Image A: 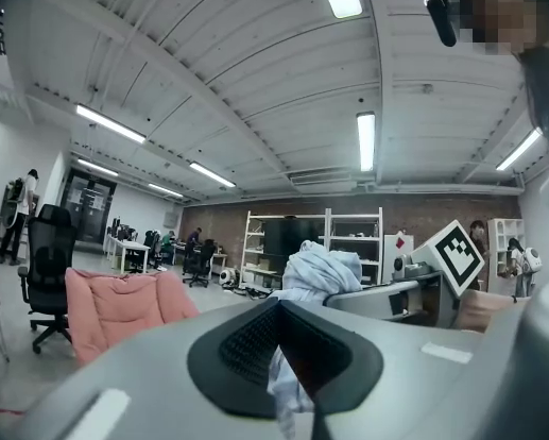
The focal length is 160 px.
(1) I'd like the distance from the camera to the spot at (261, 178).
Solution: ~4.07 m.
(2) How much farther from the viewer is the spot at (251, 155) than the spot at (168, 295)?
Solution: ~2.44 m.
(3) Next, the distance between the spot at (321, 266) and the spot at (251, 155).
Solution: ~3.42 m.
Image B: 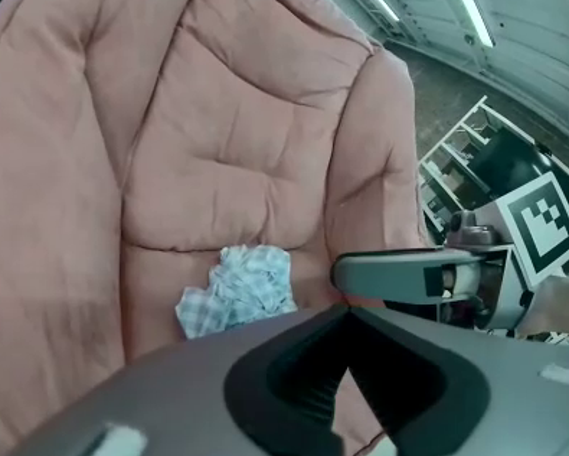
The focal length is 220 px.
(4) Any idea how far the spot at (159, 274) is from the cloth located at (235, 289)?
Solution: ~0.10 m.
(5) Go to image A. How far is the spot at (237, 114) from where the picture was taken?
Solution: ~2.15 m.
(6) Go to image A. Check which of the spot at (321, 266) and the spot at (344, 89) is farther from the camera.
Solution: The spot at (344, 89).
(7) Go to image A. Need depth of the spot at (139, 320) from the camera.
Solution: ~0.62 m.
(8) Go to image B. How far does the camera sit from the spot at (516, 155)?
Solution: ~1.59 m.
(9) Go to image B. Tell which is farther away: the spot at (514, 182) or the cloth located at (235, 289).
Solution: The spot at (514, 182).
